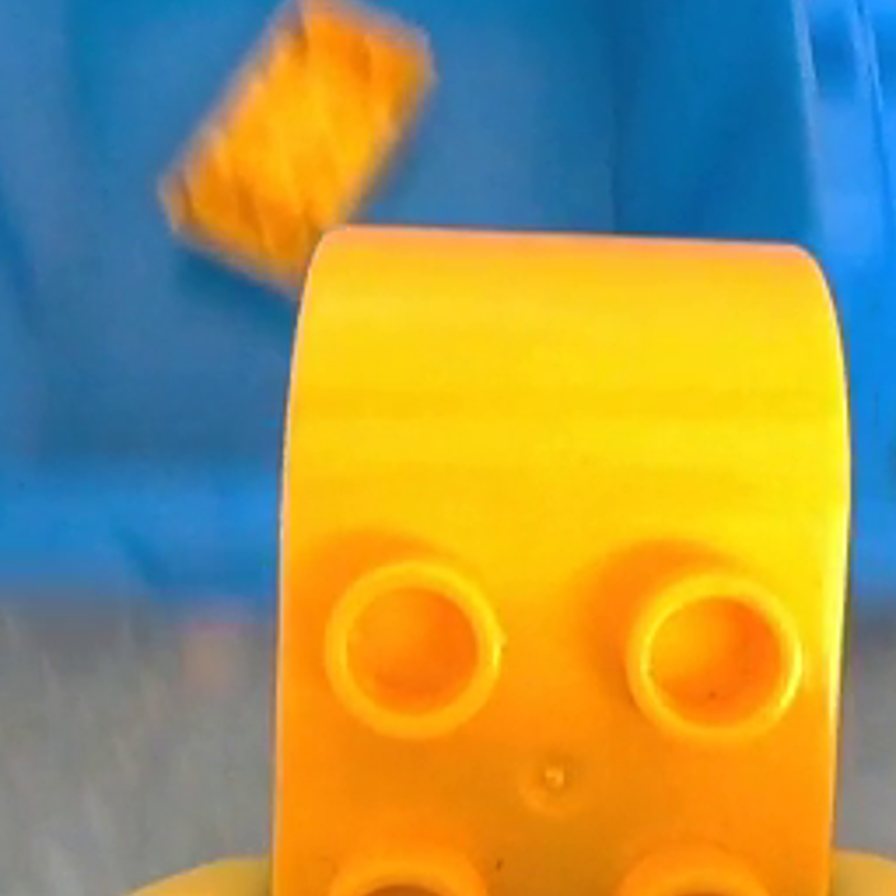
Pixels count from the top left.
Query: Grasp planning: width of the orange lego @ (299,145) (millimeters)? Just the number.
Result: 36
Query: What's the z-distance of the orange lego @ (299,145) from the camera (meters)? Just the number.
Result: 0.289
